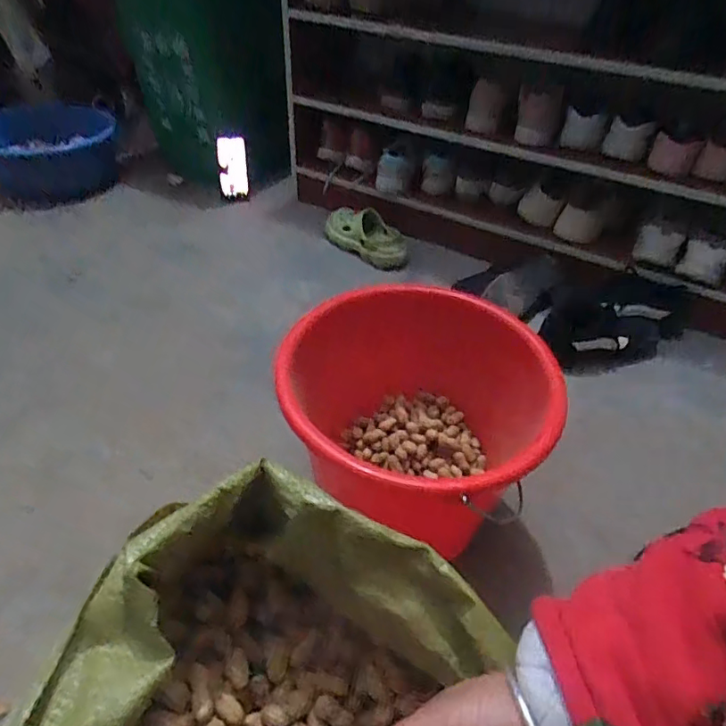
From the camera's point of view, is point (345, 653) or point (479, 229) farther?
point (479, 229)

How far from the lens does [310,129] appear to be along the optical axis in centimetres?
108.9

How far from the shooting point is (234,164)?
1.143m

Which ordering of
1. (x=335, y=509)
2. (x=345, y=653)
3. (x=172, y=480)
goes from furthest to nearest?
(x=172, y=480)
(x=345, y=653)
(x=335, y=509)

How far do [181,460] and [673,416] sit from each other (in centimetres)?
82.5

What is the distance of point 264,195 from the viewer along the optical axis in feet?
3.965

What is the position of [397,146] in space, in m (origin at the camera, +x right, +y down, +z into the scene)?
(0.066, -0.414, 1.037)

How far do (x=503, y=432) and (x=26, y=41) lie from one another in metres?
1.153

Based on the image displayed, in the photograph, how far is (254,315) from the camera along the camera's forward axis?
0.986 m

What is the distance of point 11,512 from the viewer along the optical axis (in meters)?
0.682

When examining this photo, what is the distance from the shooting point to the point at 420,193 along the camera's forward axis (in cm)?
110.9

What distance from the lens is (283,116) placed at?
106.8 cm

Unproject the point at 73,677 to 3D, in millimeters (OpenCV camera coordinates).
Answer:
(-157, 170, 293)

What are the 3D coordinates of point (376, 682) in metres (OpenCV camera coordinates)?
(0.009, 0.220, 0.372)

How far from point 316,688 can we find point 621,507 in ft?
2.019

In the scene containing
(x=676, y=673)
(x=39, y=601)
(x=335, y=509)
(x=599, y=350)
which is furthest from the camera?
(x=599, y=350)

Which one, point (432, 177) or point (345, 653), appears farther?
point (432, 177)

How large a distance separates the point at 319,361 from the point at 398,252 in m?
0.469

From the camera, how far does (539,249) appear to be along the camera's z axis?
1100mm

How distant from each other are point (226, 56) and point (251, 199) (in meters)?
0.302

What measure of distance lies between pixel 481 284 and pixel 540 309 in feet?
0.410

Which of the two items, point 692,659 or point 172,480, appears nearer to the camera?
point 692,659

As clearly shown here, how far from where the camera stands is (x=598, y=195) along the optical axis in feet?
3.104
